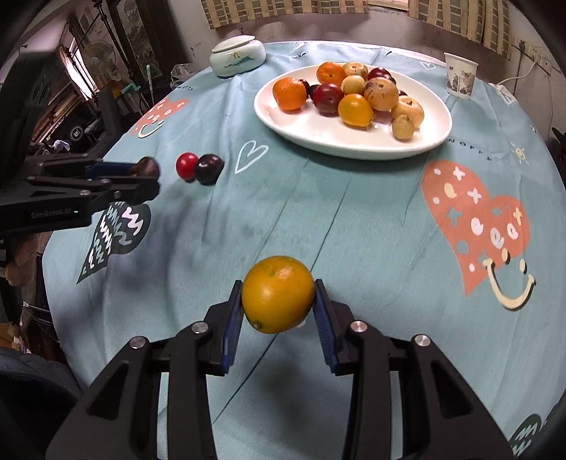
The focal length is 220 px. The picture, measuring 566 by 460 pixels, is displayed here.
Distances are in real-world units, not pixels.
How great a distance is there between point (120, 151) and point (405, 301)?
20.19 inches

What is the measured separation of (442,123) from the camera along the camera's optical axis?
0.177 metres

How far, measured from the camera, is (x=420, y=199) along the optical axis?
0.163 metres

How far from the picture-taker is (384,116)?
223 millimetres

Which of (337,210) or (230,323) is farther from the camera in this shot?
(337,210)

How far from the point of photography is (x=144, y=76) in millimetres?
1139

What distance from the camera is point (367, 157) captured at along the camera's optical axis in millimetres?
173

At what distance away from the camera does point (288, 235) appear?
0.575ft

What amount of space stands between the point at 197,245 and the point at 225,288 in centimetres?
5.2

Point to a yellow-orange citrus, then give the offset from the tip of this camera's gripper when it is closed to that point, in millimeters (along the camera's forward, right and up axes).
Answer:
(278,294), offset (-35, -2, 9)

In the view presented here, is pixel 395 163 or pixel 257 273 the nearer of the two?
pixel 257 273

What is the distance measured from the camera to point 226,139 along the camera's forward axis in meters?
0.253

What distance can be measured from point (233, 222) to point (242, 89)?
0.293 m

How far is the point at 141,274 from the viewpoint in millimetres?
184

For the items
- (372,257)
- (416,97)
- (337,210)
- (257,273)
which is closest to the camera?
(257,273)

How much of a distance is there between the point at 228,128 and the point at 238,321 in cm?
25.5

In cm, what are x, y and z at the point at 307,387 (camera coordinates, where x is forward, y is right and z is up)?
(11.6, 1.8, -10.4)

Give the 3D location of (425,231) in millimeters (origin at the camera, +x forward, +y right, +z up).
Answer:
(150, 119, -1)
